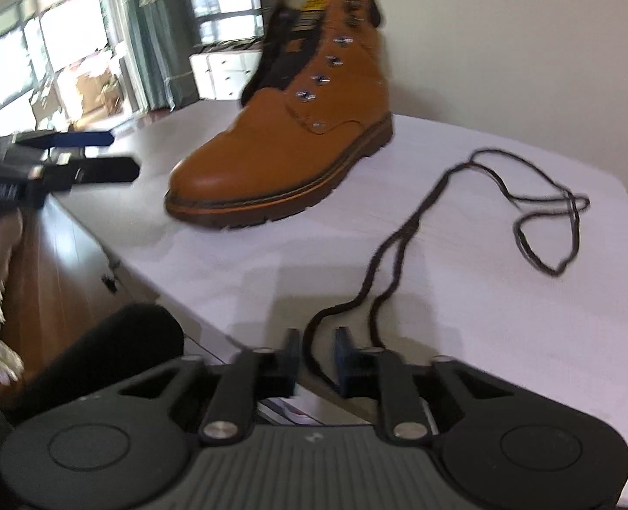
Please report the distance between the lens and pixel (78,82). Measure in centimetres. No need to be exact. ~341 centimetres
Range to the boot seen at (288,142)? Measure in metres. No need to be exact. ~0.24 metres
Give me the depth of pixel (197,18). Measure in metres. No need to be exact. ~2.36 metres
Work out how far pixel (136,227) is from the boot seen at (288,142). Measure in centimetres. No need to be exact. ~16 centimetres
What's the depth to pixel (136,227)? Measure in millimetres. ~268 millimetres
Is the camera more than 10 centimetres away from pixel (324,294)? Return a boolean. true
